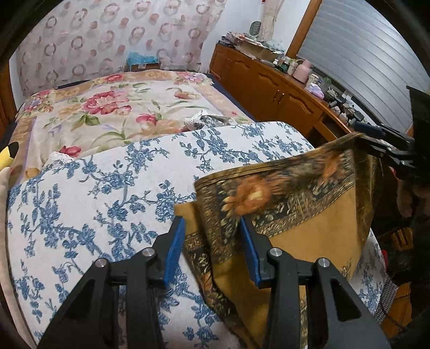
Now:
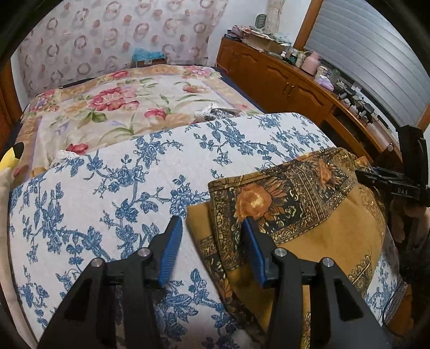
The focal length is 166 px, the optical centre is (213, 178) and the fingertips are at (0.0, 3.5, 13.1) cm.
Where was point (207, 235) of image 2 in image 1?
[191, 231]
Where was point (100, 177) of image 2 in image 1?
[94, 179]
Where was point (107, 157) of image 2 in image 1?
[100, 161]
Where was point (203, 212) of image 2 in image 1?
[189, 210]
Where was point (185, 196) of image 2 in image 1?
[169, 199]
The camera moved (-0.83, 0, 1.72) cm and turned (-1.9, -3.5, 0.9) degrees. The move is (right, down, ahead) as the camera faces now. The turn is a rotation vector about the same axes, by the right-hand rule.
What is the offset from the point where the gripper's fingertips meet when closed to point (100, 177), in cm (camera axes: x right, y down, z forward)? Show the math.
Same point in image 1: (94, 179)
Lens distortion: too large to triangulate
Estimated depth: about 13.2 cm
Right of the camera: about -10.8 cm
Down from the camera: about -0.2 cm
Offset = (right, down, depth) - fingertips = (-10.8, -0.2, 13.2) - (0.0, 3.5, 13.1) = (-10.8, -3.7, 0.1) cm
Between the fingers? no
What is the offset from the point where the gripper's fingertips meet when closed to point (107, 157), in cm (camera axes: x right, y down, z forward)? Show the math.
Same point in image 1: (100, 161)
Lens distortion: too large to triangulate
Estimated depth: about 14.6 cm
Right of the camera: about -11.0 cm
Down from the camera: about -2.2 cm
Offset = (right, down, depth) - fingertips = (-11.0, -2.2, 14.6) - (0.0, 3.5, 13.1) = (-11.0, -5.7, 1.5) cm
Between the fingers? no
